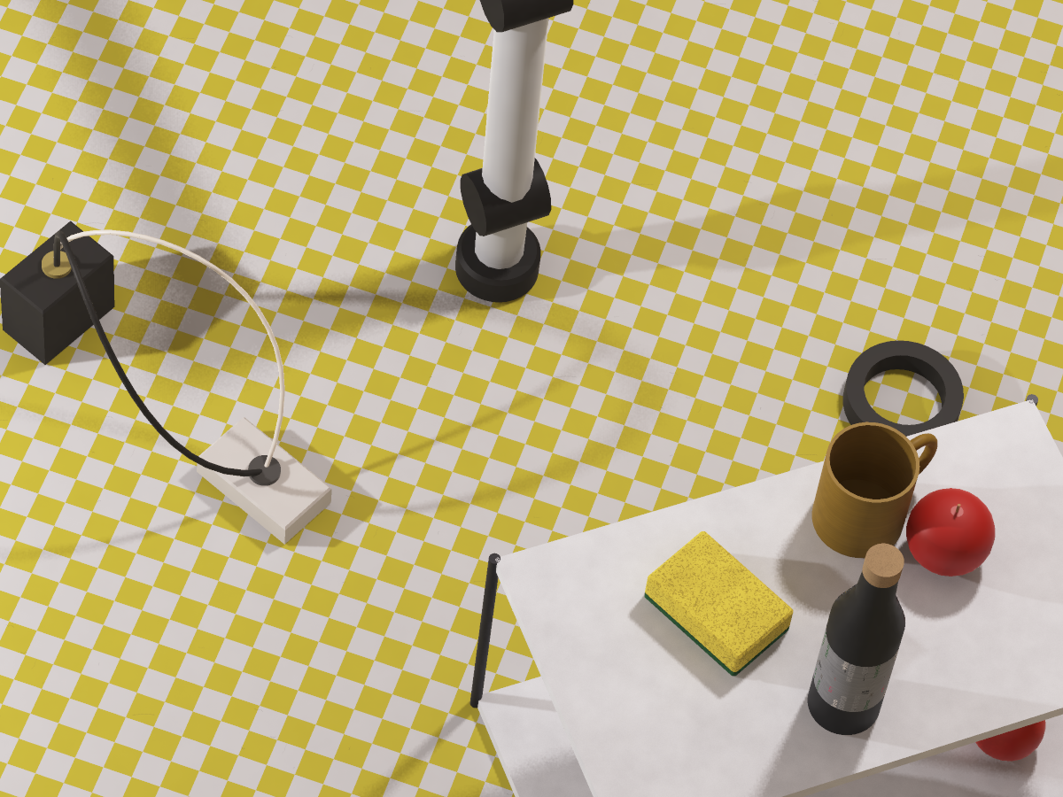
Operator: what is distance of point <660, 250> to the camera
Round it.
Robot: 4.0 m.
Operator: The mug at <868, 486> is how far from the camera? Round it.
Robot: 3.6 m.
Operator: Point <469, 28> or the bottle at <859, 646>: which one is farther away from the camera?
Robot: Point <469, 28>.
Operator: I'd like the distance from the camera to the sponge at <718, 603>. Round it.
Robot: 3.4 m.
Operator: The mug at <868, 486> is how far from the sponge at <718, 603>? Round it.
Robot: 0.2 m.
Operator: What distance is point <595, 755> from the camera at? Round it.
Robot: 3.4 m.
